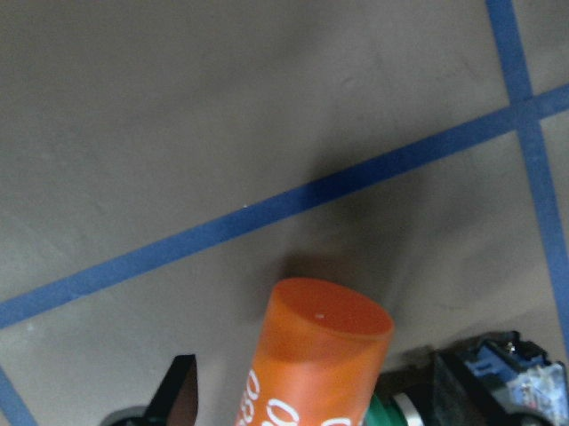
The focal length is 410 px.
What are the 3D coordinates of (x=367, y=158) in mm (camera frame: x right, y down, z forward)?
(31, -21, 160)

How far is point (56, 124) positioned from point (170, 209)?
0.163ft

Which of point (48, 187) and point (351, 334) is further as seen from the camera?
point (48, 187)

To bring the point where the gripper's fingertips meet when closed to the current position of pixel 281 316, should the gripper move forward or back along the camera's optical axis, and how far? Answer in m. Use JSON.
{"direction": "back", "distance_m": 0.024}

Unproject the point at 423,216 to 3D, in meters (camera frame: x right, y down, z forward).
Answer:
(0.055, 0.001, 0.168)

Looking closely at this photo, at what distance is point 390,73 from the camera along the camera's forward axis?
15.4 cm

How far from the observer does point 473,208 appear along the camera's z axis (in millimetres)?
169

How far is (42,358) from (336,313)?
12.2 centimetres

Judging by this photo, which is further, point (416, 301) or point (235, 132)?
point (416, 301)

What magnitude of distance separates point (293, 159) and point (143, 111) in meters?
0.058

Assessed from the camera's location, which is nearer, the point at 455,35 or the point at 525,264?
the point at 455,35

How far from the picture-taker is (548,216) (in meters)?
0.173

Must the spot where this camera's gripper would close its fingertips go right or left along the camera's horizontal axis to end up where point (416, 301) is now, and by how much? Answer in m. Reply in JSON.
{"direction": "right", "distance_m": 0.043}

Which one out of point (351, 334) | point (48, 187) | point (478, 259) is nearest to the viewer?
point (351, 334)

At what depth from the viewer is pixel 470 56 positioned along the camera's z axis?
0.155m

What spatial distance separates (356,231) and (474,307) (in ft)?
0.211

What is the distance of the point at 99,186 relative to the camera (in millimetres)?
154

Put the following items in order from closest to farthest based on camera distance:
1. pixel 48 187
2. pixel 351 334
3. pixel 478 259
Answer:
pixel 351 334 < pixel 48 187 < pixel 478 259

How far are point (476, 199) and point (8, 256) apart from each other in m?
0.185

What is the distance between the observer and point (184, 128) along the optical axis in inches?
5.98

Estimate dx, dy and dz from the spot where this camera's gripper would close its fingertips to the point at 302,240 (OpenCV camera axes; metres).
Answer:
(-0.006, -0.047, 0.005)

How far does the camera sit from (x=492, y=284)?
177 mm

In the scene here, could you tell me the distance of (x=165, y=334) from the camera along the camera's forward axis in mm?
169

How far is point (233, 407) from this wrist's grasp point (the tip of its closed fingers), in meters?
0.049

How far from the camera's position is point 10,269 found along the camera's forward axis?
0.517ft

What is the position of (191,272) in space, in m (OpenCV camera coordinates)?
(-0.039, 0.024, 0.164)

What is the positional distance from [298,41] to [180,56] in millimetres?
42
